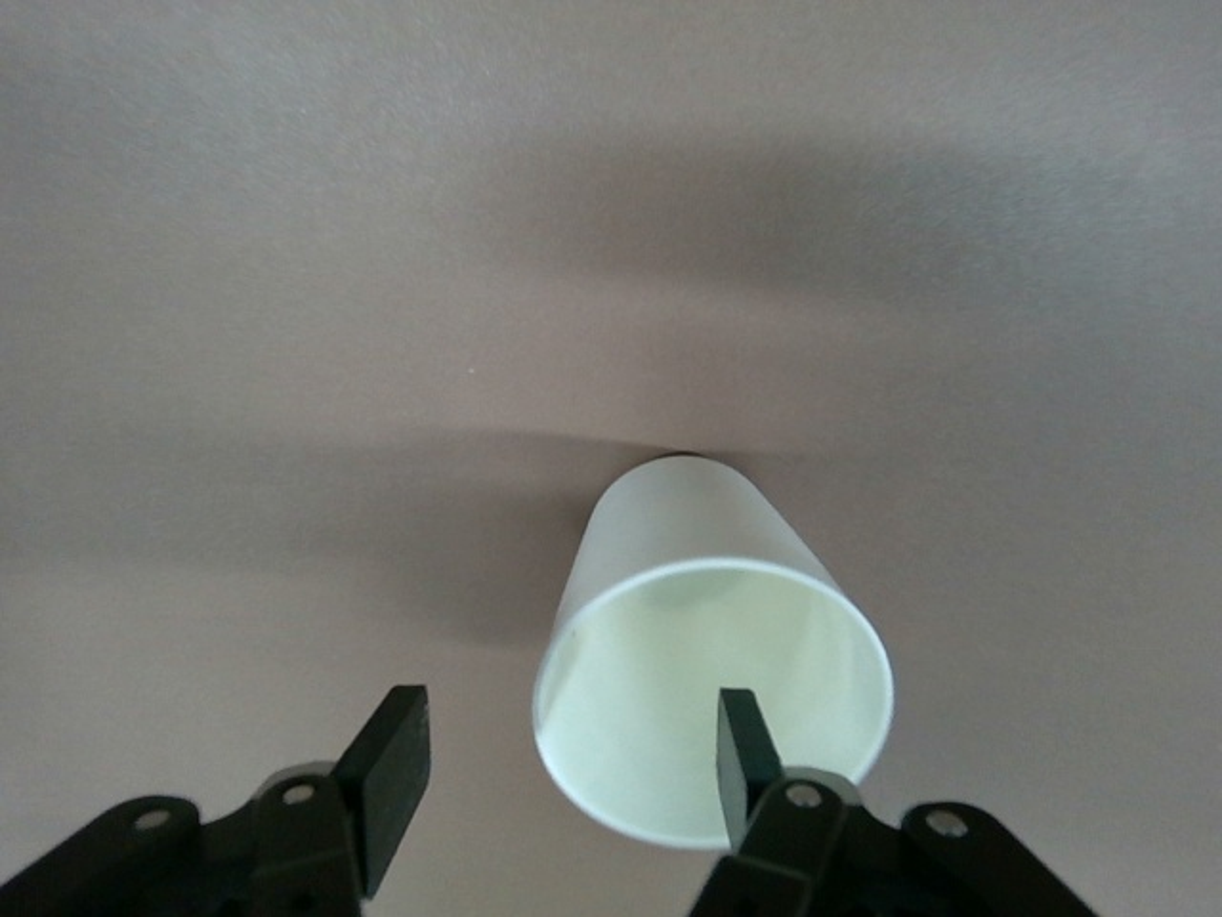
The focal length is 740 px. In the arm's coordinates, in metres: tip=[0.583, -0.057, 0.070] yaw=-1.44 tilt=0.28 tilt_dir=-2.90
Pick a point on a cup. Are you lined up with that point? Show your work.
Cup: at (697, 597)
Spot straight below the gripper: (570, 746)
Error right in the image ≈ 0.038 m
Error up in the image ≈ -0.005 m (measured in the arm's xy plane; from this camera angle, the point appears above the landing spot)
Image right, in the arm's axes = (cos(yaw), sin(yaw)) = (cos(-1.44), sin(-1.44)) = (0.130, -0.991)
Image up, in the arm's axes = (-sin(yaw), cos(yaw)) = (0.991, 0.130)
Move = error right × image right + error up × image up = 0.038 × (0.130, -0.991) + (-0.005) × (0.991, 0.130) = (0.000, -0.038) m
Target = tip + move = (0.583, -0.057) + (0.000, -0.038) = (0.583, -0.095) m
Length of the move = √(0.000² + (-0.038)²) = 0.038 m
Lined up (within 0.02 m)? 0.038 ≥ 0.02, so no
